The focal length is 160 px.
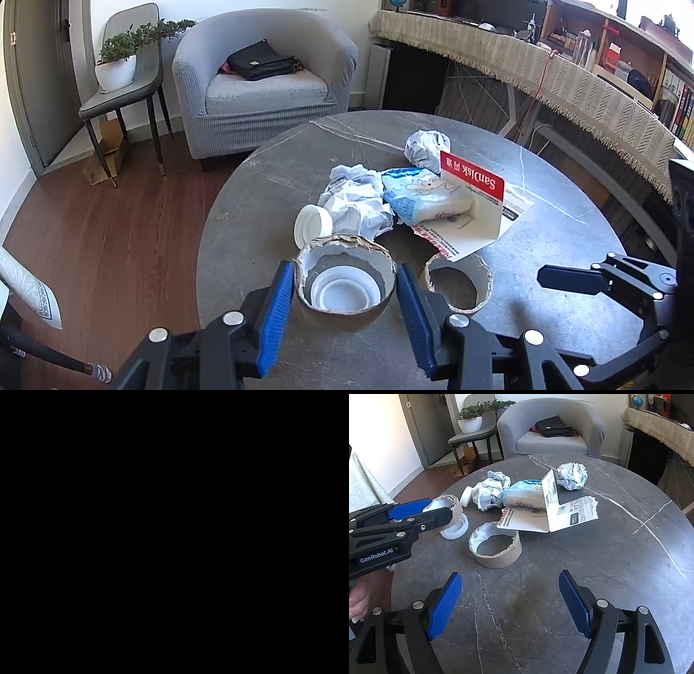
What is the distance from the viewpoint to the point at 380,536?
76 mm

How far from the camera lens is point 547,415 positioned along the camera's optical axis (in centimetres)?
106.7

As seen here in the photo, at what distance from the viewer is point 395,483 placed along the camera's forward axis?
57.58 inches

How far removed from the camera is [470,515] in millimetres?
209

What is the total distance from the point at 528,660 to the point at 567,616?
0.158 feet

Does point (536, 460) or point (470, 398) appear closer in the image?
point (536, 460)

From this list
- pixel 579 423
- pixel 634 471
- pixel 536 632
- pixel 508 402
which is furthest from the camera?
pixel 634 471

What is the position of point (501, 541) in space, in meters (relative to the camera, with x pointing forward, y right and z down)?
(0.174, -0.022, 0.008)

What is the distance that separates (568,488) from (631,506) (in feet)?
0.344

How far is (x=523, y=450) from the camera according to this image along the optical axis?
3.074 feet

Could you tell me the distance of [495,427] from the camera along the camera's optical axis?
3.767ft

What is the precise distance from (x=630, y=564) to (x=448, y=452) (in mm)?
2844

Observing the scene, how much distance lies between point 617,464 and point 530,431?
38.36 inches

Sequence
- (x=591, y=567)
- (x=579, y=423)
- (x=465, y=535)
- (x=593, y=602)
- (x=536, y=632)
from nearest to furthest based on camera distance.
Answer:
(x=593, y=602) < (x=536, y=632) < (x=591, y=567) < (x=465, y=535) < (x=579, y=423)

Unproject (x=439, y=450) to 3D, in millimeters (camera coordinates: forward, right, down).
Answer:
(2018, -1294, -1344)

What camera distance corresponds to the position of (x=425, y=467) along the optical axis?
188.6 cm

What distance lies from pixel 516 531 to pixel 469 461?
179.3 cm

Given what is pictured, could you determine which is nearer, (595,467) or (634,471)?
(595,467)

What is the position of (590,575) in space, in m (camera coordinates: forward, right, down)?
(0.137, 0.066, 0.039)

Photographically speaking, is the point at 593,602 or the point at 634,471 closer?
the point at 593,602

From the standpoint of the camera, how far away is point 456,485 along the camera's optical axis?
0.274 meters

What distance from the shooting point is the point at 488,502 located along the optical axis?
19.8 centimetres

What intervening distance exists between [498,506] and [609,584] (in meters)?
0.159
